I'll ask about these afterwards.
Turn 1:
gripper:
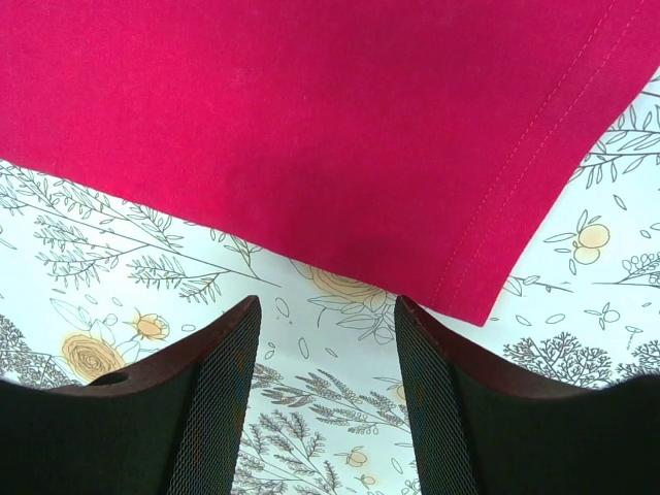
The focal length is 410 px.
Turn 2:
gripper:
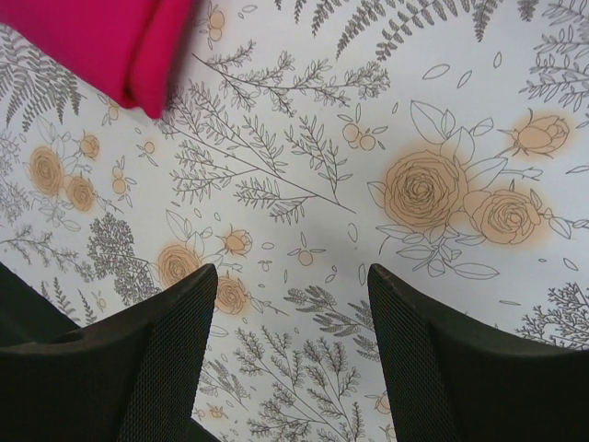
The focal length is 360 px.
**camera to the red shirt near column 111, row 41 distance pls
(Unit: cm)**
20.7 centimeters

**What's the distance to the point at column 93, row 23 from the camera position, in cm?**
20.9 centimeters

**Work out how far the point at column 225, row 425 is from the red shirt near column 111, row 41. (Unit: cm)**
26.9 centimeters

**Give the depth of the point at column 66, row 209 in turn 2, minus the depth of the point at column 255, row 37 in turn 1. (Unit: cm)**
15.6 centimeters

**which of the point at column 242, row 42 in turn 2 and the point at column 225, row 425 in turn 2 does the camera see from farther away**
the point at column 225, row 425 in turn 2

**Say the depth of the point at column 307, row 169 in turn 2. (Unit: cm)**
20.6 centimeters

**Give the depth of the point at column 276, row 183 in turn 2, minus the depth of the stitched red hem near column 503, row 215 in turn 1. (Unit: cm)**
6.9 centimeters

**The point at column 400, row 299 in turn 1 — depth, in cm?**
14.3 centimeters

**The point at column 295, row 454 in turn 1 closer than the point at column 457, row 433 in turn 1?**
no

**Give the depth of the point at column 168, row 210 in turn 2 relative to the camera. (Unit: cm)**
25.0 centimeters

